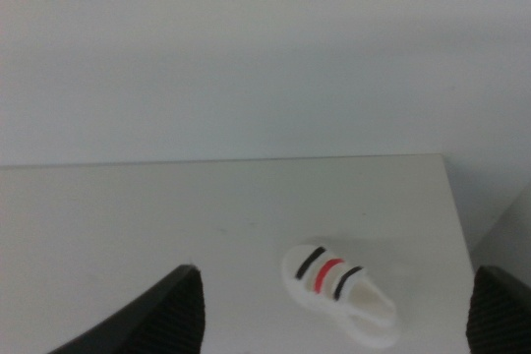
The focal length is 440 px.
<question>The shoe at [335, 293], left or right of the fingertips, and how much?</question>
<answer>Right by 1.3 cm.</answer>
<question>Tell me the along-axis distance from the gripper's tips to the shoe at [335, 293].</question>
<answer>23.7 cm.</answer>
